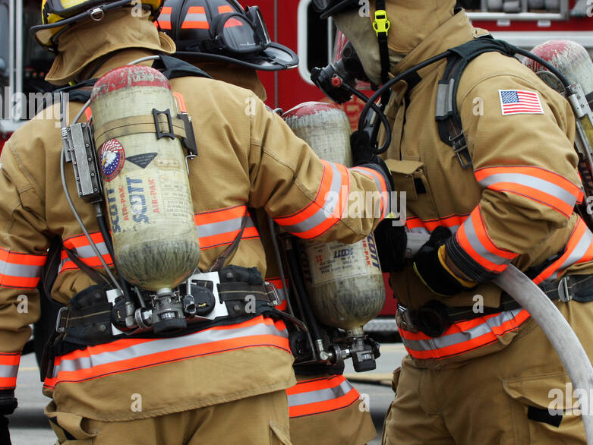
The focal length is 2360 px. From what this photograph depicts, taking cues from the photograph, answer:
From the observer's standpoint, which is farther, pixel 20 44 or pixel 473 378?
pixel 20 44

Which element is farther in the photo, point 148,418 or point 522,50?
point 522,50

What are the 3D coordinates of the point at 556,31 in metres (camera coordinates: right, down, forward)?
(1.49, -1.10, 13.50)

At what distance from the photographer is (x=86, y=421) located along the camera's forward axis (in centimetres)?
561

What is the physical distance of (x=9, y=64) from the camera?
1348cm

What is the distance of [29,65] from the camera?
13613 mm

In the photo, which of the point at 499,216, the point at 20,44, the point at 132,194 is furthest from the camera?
the point at 20,44

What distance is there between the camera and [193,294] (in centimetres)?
551

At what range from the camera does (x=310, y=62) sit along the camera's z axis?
45.3 ft

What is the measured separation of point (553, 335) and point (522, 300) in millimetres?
171

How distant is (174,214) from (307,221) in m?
0.83

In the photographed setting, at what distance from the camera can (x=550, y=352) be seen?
6.67 metres

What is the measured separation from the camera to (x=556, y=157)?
20.5ft

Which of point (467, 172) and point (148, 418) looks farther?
point (467, 172)

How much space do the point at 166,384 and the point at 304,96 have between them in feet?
28.2

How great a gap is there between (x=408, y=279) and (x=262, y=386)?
4.92 ft

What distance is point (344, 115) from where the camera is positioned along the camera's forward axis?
6744 millimetres

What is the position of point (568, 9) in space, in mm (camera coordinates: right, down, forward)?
(1555, -1219, 13455)

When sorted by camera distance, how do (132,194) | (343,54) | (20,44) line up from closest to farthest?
(132,194), (343,54), (20,44)

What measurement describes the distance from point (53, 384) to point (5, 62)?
781cm

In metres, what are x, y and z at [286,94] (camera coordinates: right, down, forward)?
(-0.06, -0.76, 13.97)

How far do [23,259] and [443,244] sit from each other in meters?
1.30

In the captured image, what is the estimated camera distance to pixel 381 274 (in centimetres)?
661
